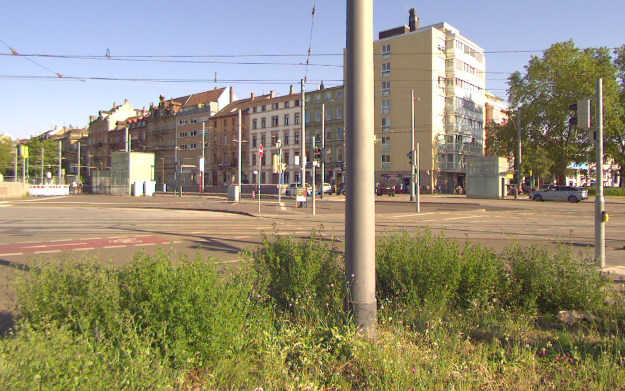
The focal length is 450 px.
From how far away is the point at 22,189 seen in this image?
129 ft

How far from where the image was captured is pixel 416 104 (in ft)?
212

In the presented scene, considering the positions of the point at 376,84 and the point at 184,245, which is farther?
the point at 376,84

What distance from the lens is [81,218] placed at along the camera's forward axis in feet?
56.0

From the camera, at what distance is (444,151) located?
67.0m

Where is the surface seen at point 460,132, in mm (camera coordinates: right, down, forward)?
(22499, -9257, 68370)

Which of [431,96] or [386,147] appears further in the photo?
[386,147]

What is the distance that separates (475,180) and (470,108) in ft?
82.9

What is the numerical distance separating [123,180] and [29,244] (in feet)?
117

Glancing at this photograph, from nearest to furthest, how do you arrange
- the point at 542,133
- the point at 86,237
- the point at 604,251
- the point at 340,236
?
the point at 340,236 < the point at 604,251 < the point at 86,237 < the point at 542,133

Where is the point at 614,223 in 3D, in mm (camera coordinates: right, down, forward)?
(10900, 971, 16473)

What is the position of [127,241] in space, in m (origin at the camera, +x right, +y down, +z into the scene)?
(-4.45, 1.05, 10.76)

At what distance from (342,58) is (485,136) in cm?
6548

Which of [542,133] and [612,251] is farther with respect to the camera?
[542,133]

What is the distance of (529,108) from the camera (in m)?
66.3

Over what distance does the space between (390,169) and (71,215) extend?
178 feet

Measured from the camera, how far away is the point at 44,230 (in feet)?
43.3

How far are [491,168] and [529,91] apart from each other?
2541cm

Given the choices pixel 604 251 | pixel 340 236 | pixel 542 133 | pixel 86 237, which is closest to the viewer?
pixel 340 236

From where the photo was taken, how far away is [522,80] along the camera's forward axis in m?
65.2

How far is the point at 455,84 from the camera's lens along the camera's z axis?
66834mm

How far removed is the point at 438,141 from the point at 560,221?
165 ft

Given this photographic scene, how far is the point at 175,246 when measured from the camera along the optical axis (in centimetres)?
1010
